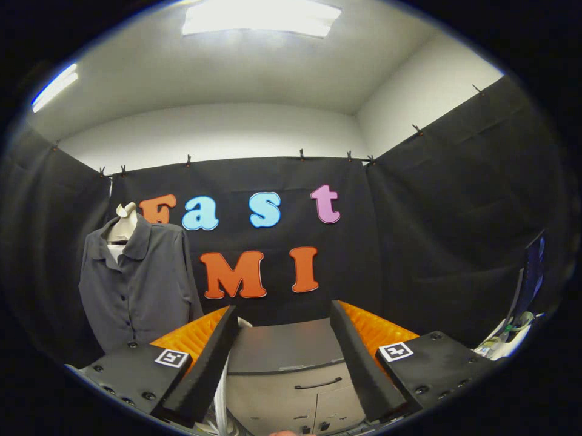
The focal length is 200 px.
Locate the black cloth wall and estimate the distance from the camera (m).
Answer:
(434, 231), 0.904 m

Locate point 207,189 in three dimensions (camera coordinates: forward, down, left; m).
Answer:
(1.255, -0.229, 0.563)

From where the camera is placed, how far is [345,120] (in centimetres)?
263.9

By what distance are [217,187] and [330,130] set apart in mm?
1991

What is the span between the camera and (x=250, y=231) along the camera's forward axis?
1226 millimetres

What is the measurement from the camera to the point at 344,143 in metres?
2.477

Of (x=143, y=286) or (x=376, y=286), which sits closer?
(x=143, y=286)

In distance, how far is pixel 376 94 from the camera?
2.039 m

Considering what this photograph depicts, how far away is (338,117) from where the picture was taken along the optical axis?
8.611 feet

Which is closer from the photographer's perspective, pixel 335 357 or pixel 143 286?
pixel 335 357

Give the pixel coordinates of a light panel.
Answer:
[262, 17]

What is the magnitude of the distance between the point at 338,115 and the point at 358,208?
7.109 feet

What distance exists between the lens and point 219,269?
3.702 feet

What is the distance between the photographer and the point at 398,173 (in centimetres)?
118.7

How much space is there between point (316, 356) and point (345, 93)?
10.325 ft

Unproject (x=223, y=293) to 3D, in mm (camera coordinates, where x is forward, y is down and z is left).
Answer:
(1091, 532, 414)

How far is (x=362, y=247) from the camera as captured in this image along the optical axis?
1326 mm

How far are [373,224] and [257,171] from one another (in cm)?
94.8

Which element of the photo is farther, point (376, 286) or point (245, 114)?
point (245, 114)
